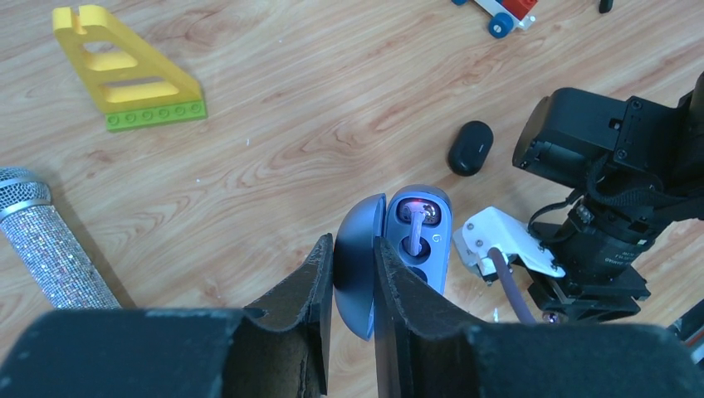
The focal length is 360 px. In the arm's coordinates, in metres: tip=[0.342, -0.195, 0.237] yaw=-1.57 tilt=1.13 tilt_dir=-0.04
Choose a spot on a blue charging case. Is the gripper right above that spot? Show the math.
Blue charging case: pixel (370, 221)
Where the gripper would land: (355, 244)
Gap right in the picture ≈ 0.003 m
Gap up in the picture ≈ 0.005 m
Picture right, in the arm's axes = (cos(yaw), sin(yaw)) = (cos(-1.57), sin(-1.57)) = (0.001, -1.000)
Picture up, in the arm's axes = (-sin(yaw), cos(yaw)) = (1.000, 0.001)
Move = gap right × picture right + gap up × picture up = 0.003 × (0.001, -1.000) + 0.005 × (1.000, 0.001) = (0.005, -0.003) m
Target = tip + move = (0.342, -0.195) + (0.005, -0.003) = (0.347, -0.198) m
Distance to move = √(0.005² + (-0.003)²) = 0.006 m
Lined up (within 0.02 m)? 0.006 < 0.02, so yes
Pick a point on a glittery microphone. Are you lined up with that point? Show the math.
Glittery microphone: pixel (32, 225)
Where the gripper would land: (355, 244)
Gap right in the picture ≈ -0.260 m
Gap up in the picture ≈ 0.031 m
Picture right, in the arm's axes = (cos(yaw), sin(yaw)) = (cos(-1.57), sin(-1.57)) = (0.001, -1.000)
Picture up, in the arm's axes = (-sin(yaw), cos(yaw)) = (1.000, 0.001)
Move = gap right × picture right + gap up × picture up = -0.260 × (0.001, -1.000) + 0.031 × (1.000, 0.001) = (0.031, 0.260) m
Target = tip + move = (0.342, -0.195) + (0.031, 0.260) = (0.373, 0.065) m
Distance to move = √(0.031² + 0.260²) = 0.262 m
Lined up (within 0.02 m)? 0.262 ≥ 0.02, so no
